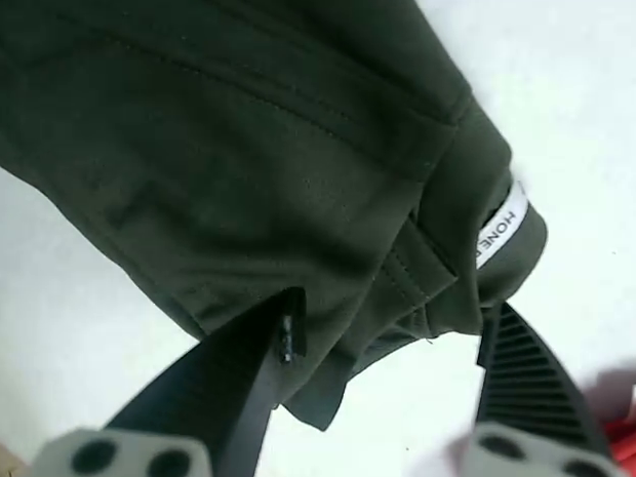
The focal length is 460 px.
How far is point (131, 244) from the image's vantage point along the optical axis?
0.466 ft

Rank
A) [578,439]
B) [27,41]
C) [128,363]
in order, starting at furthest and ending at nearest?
[128,363]
[27,41]
[578,439]

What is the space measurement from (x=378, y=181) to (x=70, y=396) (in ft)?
0.460

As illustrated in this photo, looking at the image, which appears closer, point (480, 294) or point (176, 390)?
point (176, 390)

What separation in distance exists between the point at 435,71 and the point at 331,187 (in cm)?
4.5

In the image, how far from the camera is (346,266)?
0.145 meters

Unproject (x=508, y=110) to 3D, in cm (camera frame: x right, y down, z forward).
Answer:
(6.1, -4.1, 15.1)

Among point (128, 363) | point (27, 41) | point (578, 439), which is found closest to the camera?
point (578, 439)

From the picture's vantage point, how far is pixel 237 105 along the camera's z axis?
13.5 cm

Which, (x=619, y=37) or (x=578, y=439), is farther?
(x=619, y=37)

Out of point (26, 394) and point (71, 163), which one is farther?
point (26, 394)

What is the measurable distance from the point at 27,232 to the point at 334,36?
0.117 meters

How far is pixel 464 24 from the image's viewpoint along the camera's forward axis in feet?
0.462

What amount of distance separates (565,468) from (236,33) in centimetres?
12.8

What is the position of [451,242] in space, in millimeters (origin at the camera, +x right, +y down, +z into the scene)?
(42, 1, 147)

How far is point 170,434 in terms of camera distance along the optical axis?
8.0 centimetres

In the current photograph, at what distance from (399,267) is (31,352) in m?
0.135

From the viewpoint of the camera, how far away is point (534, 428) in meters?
0.082

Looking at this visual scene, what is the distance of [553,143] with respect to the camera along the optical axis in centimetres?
15.6

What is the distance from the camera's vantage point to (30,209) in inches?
5.93

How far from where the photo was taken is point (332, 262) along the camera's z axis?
145mm

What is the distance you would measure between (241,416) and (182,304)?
2.88 inches

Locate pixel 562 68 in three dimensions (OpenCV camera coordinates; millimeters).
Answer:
(77, -54, 148)
